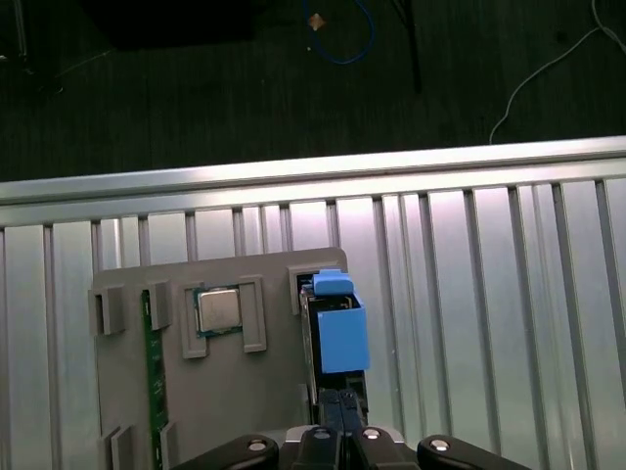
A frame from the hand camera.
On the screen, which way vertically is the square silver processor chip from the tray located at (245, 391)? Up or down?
up
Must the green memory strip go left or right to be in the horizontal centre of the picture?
right
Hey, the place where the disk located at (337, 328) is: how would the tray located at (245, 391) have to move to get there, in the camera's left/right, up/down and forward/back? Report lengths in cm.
6.5 to the right; 8.3 up; 14.4 back
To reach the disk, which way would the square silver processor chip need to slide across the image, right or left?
right
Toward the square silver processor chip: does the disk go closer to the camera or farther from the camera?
farther
